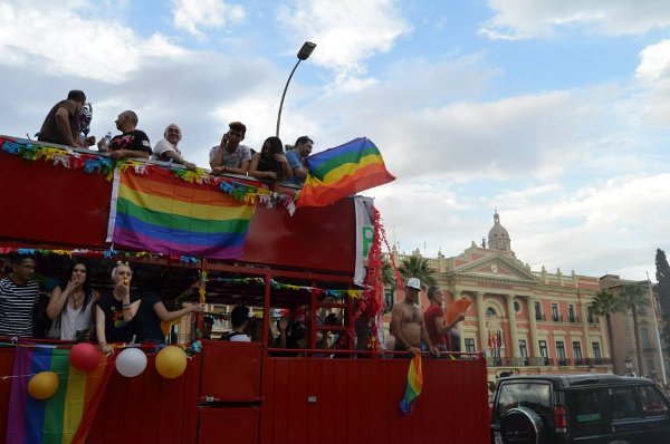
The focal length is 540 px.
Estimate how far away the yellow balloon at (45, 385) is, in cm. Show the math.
Edges: (27, 385), (58, 385)
Real span ≈ 32.0 cm
Span in the image = 58 - 27 = 31 px
Distance from the camera = focal length × real span / span in the image = 540 × 32.0 / 31 = 557.4 cm
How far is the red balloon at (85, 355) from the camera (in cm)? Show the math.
Edges: (69, 357), (101, 357)
Real span ≈ 33.2 cm
Span in the image = 101 - 69 = 32 px
Distance from the camera = focal length × real span / span in the image = 540 × 33.2 / 32 = 560.2 cm
